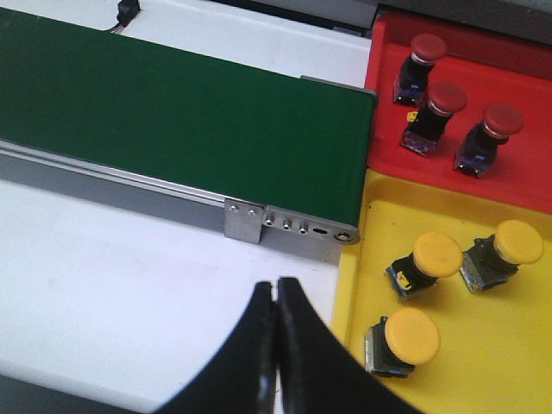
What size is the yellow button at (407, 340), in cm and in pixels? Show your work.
True size ≈ 3.6 cm
Edges: (394, 354), (429, 318)
Size in the image = √((429 − 394)² + (354 − 318)²) = 50 px
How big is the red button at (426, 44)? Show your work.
True size ≈ 3.5 cm
Edges: (417, 35), (439, 58)
Size in the image = √((439 − 417)² + (58 − 35)²) = 32 px
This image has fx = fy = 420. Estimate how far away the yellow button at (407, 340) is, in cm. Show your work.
Distance = focal length × true size ÷ size in the image = 420 × 3.6 ÷ 50 = 30.2 cm
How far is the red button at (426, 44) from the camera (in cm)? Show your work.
Distance = focal length × true size ÷ size in the image = 420 × 3.5 ÷ 32 = 45.9 cm
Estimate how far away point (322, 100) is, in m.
0.406
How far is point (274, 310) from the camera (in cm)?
9.6
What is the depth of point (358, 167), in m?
0.369
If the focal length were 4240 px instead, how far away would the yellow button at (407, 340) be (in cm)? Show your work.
Distance = focal length × true size ÷ size in the image = 4240 × 3.6 ÷ 50 = 305.3 cm
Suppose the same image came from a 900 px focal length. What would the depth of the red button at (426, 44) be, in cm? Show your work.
Distance = focal length × true size ÷ size in the image = 900 × 3.5 ÷ 32 = 98.4 cm
